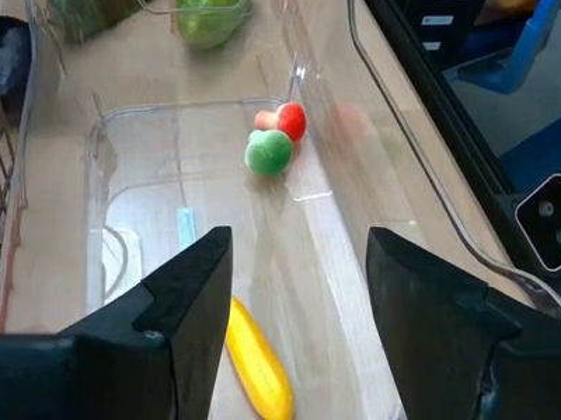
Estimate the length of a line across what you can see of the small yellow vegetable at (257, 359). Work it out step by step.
Physical span ≈ 1.9 cm
Endpoints: (235, 370), (272, 353)
Span in the image = √((272 - 235)² + (370 - 353)²) = 41 px
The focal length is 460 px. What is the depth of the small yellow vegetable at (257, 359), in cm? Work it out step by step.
Depth = focal length · physical span / span in the image = 460 · 1.9 / 41 = 21.3 cm
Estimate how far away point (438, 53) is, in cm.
69.5
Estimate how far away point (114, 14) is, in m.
0.381
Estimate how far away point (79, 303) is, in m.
0.231
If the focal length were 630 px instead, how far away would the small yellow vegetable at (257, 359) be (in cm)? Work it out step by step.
Depth = focal length · physical span / span in the image = 630 · 1.9 / 41 = 29.2 cm
